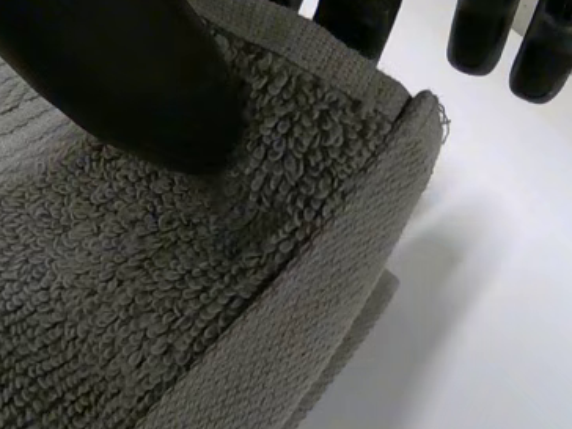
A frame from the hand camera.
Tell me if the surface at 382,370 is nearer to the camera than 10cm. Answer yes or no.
No.
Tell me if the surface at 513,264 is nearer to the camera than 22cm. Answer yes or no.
No.
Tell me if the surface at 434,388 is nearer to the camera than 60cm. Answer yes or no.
Yes.
